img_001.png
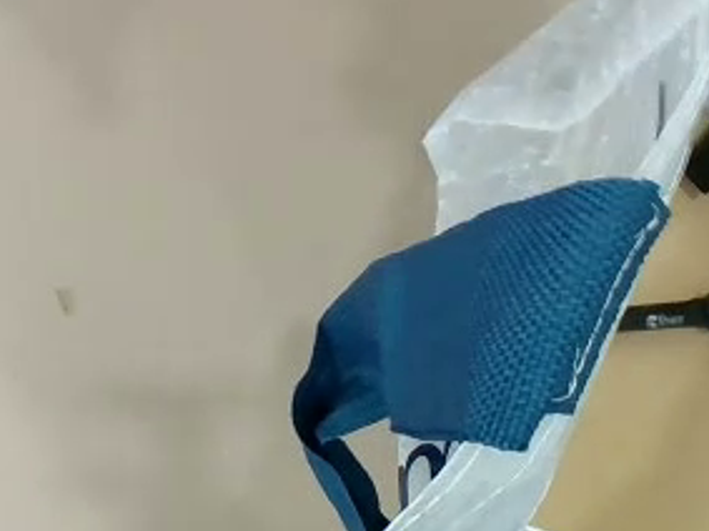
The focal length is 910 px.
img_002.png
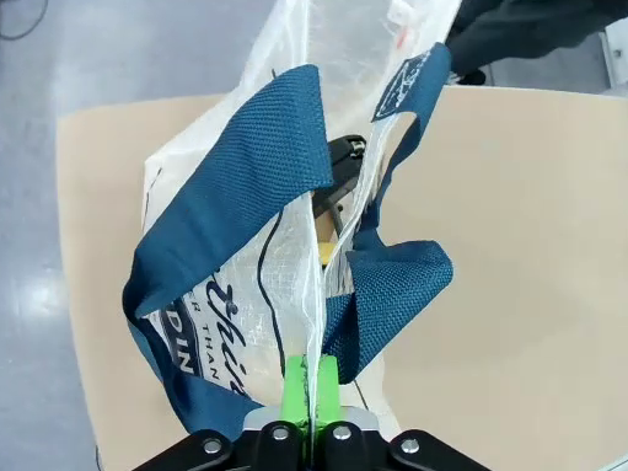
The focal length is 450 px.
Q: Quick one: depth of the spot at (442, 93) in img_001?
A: Around 404 millimeters.
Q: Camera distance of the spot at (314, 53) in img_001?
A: 408 millimeters from the camera.
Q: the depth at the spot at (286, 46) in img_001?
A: It's 409 millimeters away.
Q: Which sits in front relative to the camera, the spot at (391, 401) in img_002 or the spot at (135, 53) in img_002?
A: The spot at (391, 401) in img_002 is nearer.
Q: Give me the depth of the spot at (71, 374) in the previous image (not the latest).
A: Roughly 390 millimeters.
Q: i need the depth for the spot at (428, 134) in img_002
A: Depth: 505 millimeters.
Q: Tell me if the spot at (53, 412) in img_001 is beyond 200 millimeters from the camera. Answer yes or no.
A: Yes
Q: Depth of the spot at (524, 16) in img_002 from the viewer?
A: The depth is 865 millimeters.
